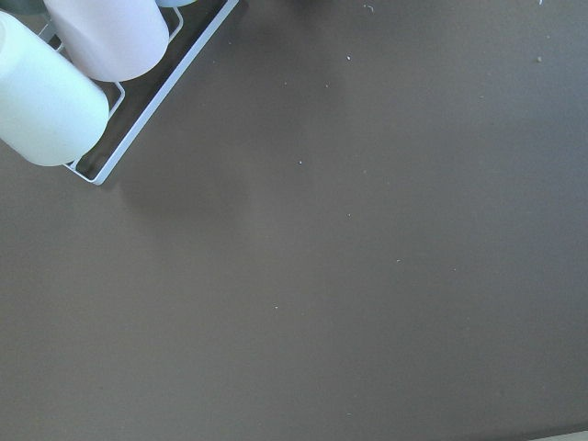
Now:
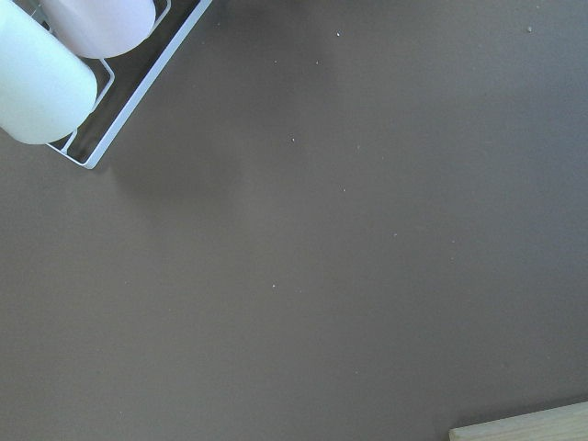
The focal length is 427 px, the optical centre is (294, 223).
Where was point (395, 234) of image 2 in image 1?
[398, 260]
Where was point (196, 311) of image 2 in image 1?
[199, 330]
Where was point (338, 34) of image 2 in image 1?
[348, 57]
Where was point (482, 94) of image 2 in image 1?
[490, 122]
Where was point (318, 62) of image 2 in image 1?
[327, 86]
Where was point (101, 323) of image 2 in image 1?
[105, 339]
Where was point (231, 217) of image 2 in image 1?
[237, 237]
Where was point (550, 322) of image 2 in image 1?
[549, 353]
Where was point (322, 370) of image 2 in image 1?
[322, 393]
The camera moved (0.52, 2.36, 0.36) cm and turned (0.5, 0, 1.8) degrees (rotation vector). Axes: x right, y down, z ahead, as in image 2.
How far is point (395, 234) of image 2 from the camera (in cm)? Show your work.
In image 1: (398, 260)
Lens distortion: small
Without the rotation = (398, 260) rotated by (-0.5, 0, -1.8) degrees = (399, 260)
Shift in y = 260 − 234 = 26 px
Pixels from centre = 260 − 223 = 37 px
Depth = (focal length × move down − pixels from centre × move ahead) ÷ shift = (427 × 2.36 − 37 × 0.36) ÷ 26 = (1007.72 − 13.32) ÷ 26 = 994.4 ÷ 26 = 38.2 cm
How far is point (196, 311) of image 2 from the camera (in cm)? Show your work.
In image 1: (199, 330)
Lens distortion: small
Without the rotation = (199, 330) rotated by (-0.5, 0, -1.8) degrees = (202, 337)
Shift in y = 337 − 311 = 26 px
Pixels from centre = 337 − 223 = 114 px
Depth = (focal length × move down − pixels from centre × move ahead) ÷ shift = (427 × 2.36 − 114 × 0.36) ÷ 26 = (1007.72 − 41.04) ÷ 26 = 966.68 ÷ 26 = 37.2 cm
